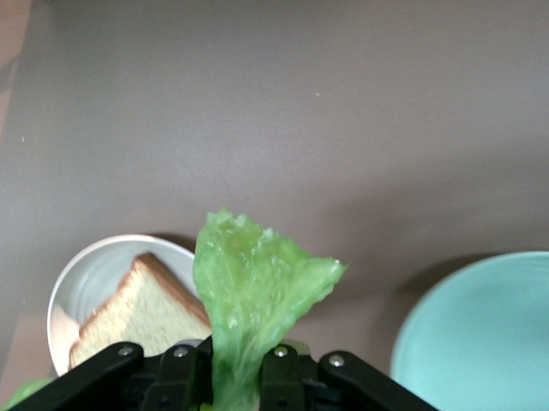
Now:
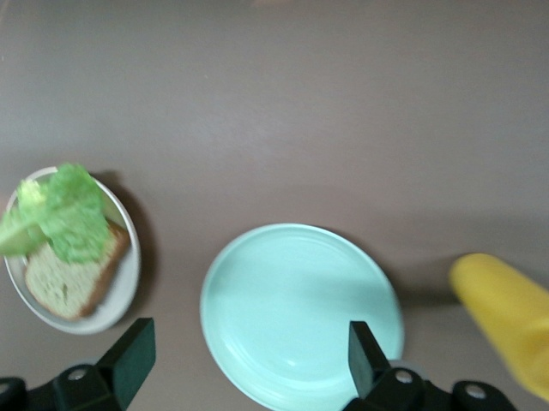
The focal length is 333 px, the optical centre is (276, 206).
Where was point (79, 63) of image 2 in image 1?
[136, 126]
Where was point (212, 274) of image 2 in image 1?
[406, 351]
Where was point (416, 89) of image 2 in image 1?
out of view
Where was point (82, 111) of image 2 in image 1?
[154, 185]
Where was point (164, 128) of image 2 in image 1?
[277, 177]
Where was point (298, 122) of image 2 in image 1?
[469, 123]
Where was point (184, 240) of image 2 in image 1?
[341, 313]
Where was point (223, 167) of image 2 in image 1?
[375, 206]
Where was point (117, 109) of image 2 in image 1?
[204, 169]
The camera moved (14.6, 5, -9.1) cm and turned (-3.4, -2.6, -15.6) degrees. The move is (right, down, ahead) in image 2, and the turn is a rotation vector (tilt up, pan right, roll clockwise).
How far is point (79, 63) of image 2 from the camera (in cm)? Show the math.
Match in image 1: (136, 126)
Lens distortion: small
With the camera's turn undone = (136, 126) rotated by (3.4, 2.6, 15.6) degrees = (180, 73)
Parallax in x = 180 - 79 = 101 px
Pixels from centre = 180 - 276 = -96 px
Depth = (focal length * move right - pixels from centre * move ahead) / parallax = (333 * 14.6 - (-96) * (-9.1)) / 101 = (4861.8 - 873.6) / 101 = 3988.2 / 101 = 39.5 cm
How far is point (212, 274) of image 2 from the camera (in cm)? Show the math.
Match in image 1: (406, 351)
Lens distortion: small
With the camera's turn undone = (406, 351) rotated by (3.4, 2.6, 15.6) degrees = (379, 361)
Parallax in x = 379 - 212 = 167 px
Pixels from centre = 379 - 276 = 103 px
Depth = (focal length * move right - pixels from centre * move ahead) / parallax = (333 * 14.6 - 103 * (-9.1)) / 167 = (4861.8 - (-937.3)) / 167 = 5799.1 / 167 = 34.7 cm
